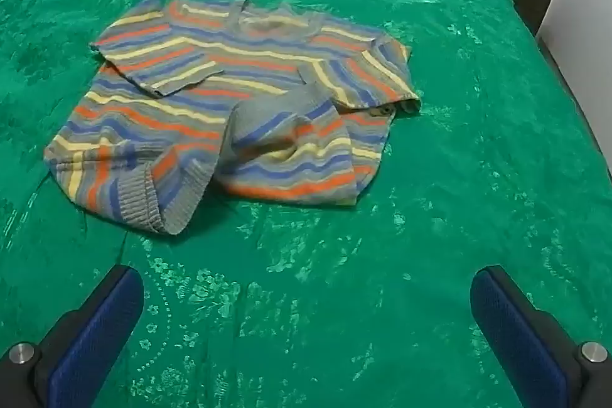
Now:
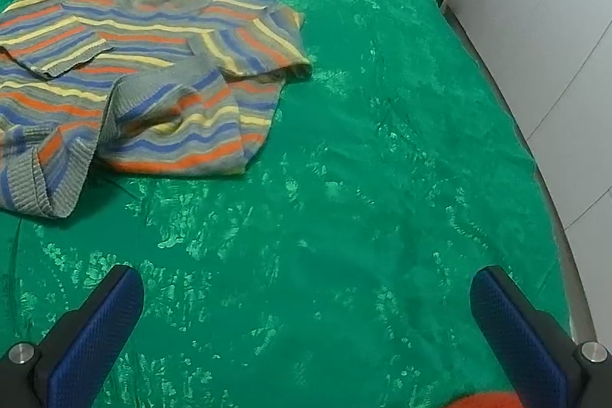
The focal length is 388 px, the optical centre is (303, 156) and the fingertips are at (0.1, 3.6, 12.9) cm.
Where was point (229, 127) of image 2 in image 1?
[342, 158]
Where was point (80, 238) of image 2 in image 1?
[188, 255]
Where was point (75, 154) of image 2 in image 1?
[190, 174]
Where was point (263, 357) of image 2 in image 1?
[359, 383]
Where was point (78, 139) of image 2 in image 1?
[194, 160]
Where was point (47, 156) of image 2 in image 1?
[160, 173]
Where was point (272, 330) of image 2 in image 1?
[370, 357]
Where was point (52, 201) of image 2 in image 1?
[163, 217]
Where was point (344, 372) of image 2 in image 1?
[433, 403]
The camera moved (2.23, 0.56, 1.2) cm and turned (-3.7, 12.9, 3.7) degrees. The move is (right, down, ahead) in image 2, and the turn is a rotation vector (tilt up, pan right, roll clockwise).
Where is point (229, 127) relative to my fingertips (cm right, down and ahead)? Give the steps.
In image 1: (342, 158)
Lens distortion: small
Corrected for the turn = (342, 158) rotated by (3.7, -12.9, -3.7) degrees = (254, 133)
Shift in x = 254 - 229 = 25 px
Pixels from centre = 254 - 303 = -49 px
Depth = (focal length * move right - pixels from centre * move ahead) / shift = (388 * 2.23 - (-49) * 1.2) / 25 = (865.24 - (-58.8)) / 25 = 924.04 / 25 = 37.0 cm
Right of the camera = (x - centre x) * depth / focal length = (229 - 303) * 37.0 / 388 = -7.1 cm
Down from the camera = (y - centre y) * depth / focal length = (127 - 156) * 37.0 / 388 = -2.8 cm
Offset = (right, down, depth) - fingertips = (-7.1, -2.8, 37.0) - (0.1, 3.6, 12.9) = (-7.2, -6.4, 24.1) cm
Between the fingers? no
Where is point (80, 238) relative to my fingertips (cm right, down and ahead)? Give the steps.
In image 1: (188, 255)
Lens distortion: too large to triangulate
Estimated depth ≈ 26.8 cm
Right of the camera ≈ -17.9 cm
Down from the camera ≈ 6.6 cm
Offset = (right, down, depth) - fingertips = (-17.9, 6.6, 26.8) - (0.1, 3.6, 12.9) = (-18.0, 3.0, 13.9) cm
Between the fingers? no
